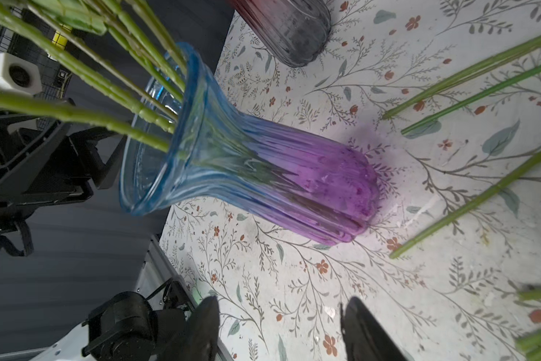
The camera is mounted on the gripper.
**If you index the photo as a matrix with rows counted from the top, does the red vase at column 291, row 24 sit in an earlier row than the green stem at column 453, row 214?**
yes

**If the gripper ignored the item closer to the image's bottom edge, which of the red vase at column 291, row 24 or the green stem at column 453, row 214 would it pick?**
the red vase

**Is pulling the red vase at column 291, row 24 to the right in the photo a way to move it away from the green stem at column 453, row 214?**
no

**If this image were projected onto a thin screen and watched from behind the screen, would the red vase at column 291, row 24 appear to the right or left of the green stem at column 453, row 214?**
right

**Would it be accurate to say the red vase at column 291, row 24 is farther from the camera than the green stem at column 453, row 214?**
yes

